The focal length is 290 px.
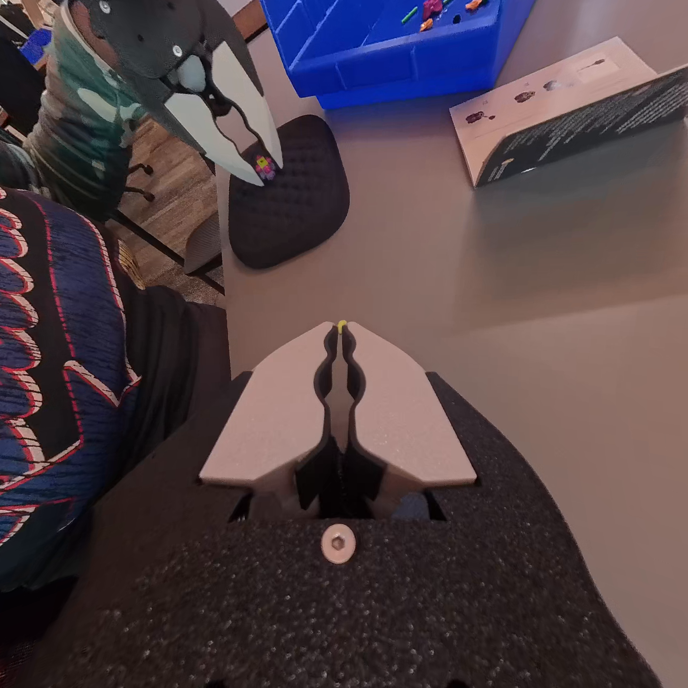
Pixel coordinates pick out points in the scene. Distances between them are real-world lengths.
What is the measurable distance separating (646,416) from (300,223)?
0.254 m

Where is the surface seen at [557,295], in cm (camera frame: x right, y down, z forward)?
(12.3, -2.8, 16.7)

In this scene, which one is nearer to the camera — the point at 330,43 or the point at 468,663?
the point at 468,663

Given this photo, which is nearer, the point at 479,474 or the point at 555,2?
the point at 479,474

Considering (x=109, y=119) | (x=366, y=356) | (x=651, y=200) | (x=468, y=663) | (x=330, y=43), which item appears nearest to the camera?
(x=468, y=663)

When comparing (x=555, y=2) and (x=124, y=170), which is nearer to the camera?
(x=555, y=2)

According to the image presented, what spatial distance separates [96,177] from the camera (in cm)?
34.0

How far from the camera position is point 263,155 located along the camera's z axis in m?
0.309

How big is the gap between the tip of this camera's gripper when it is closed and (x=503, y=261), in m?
0.121

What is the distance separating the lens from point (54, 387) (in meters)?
0.165

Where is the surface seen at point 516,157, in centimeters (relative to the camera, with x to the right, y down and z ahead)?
(10.0, -10.8, 16.7)

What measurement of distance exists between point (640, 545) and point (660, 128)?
0.237 meters

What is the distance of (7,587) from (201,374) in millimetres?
171

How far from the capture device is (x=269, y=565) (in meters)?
0.047

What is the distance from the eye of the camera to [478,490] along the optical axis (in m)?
0.063

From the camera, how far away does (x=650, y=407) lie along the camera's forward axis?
0.437 ft

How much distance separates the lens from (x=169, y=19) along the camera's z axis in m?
0.205

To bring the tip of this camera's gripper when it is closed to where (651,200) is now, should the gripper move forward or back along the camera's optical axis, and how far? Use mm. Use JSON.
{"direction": "forward", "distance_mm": 21}

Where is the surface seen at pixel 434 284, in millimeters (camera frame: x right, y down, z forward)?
(63, -41, 199)

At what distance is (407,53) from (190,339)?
11.90 inches

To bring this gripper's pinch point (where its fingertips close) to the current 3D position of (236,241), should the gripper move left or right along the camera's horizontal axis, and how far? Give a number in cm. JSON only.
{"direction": "left", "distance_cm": 10.2}

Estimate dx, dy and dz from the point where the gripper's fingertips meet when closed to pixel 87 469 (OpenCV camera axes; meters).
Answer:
(-0.151, 0.083, 0.027)

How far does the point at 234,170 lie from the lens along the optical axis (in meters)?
0.272

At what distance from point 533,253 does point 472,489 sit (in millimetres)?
173

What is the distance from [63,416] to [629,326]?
0.311 m

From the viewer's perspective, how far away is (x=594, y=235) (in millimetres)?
171

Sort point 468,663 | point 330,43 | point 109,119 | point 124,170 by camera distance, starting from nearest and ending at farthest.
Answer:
point 468,663, point 109,119, point 330,43, point 124,170
